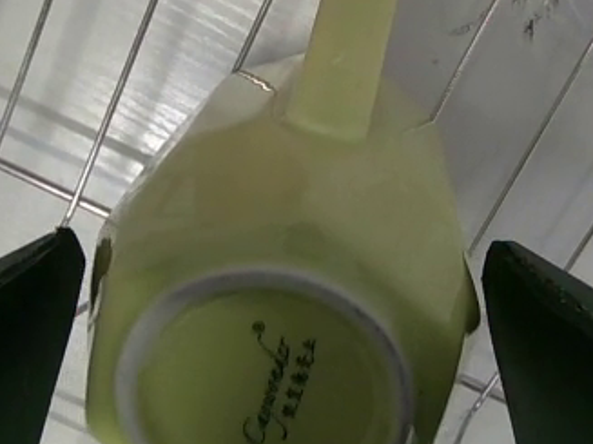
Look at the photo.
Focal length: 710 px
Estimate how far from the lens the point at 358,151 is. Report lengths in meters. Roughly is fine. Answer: Depth: 0.13 m.
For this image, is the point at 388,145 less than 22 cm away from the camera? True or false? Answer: true
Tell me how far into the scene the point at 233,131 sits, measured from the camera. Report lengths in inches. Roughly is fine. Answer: It's 5 in away.
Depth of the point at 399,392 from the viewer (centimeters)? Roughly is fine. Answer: 11 cm, roughly.
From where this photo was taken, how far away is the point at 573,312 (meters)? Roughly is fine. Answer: About 0.10 m.
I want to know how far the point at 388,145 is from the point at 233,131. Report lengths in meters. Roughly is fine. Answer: ~0.03 m
